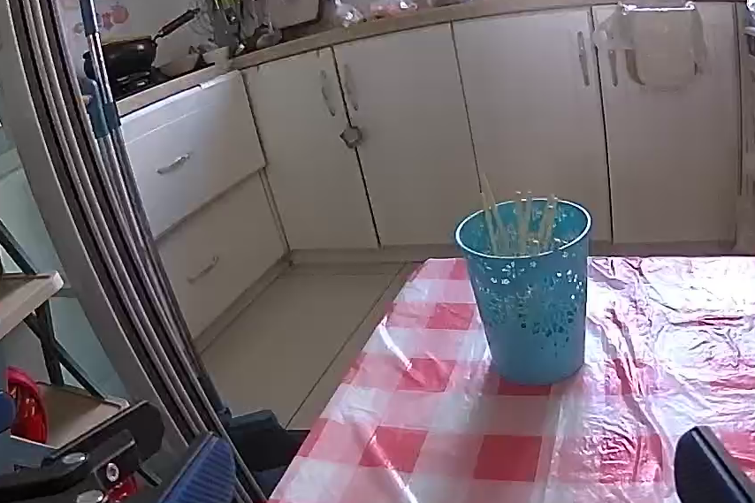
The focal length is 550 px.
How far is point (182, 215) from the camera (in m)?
1.363
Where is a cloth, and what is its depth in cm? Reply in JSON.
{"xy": [447, 489], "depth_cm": 44.3}
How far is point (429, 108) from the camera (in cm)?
146.0
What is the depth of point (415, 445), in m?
0.497
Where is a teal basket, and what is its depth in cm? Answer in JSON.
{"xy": [531, 301], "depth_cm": 48.5}
